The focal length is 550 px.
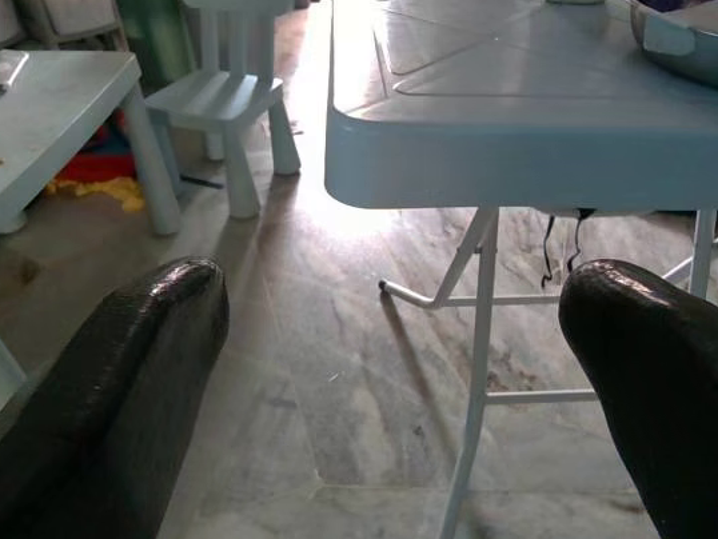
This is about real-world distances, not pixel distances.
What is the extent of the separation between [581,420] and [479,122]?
33.55 inches

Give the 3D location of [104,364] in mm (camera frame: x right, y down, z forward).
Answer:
(-30, 11, 63)

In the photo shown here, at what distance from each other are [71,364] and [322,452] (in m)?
0.90

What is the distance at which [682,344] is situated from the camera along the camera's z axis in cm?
7.0

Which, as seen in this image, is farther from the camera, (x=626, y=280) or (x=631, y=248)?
(x=631, y=248)

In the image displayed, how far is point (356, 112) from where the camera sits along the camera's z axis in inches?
9.80

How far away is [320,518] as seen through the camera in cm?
84.5

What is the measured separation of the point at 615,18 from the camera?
38.7 centimetres

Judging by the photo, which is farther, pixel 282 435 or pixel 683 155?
pixel 282 435

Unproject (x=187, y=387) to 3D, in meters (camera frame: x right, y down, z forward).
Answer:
(-0.026, 0.018, 0.081)

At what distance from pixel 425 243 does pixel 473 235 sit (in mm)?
525

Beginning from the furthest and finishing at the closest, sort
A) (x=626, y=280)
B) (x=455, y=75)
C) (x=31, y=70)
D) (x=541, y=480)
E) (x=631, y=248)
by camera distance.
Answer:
(x=631, y=248) > (x=31, y=70) > (x=541, y=480) > (x=455, y=75) > (x=626, y=280)

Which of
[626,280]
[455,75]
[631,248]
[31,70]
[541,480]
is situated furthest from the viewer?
[631,248]

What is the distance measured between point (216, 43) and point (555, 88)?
4.349ft

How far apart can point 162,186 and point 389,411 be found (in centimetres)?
72.9

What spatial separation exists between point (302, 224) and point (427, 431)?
62.6 centimetres

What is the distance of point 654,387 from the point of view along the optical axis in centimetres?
7.6

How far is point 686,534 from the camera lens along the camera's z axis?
71 mm

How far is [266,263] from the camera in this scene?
124.2 cm

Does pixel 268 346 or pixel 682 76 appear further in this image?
pixel 268 346

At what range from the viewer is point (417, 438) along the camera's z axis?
93.1 centimetres

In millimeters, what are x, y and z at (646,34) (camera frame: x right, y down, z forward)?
(160, -132, 294)

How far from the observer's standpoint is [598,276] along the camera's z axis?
9.2cm
